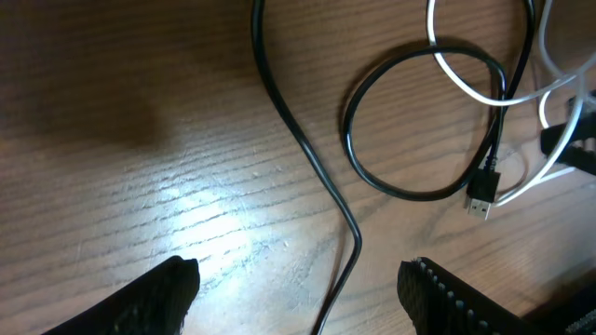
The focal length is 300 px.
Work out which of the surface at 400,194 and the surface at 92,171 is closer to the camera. the surface at 92,171
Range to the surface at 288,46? around 14 cm
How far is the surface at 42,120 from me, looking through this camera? around 11 cm
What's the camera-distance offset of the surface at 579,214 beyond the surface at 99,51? around 16 cm
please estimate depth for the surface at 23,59 around 11 cm
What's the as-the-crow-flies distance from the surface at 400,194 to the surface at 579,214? around 22 cm
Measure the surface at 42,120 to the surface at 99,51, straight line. around 3 cm
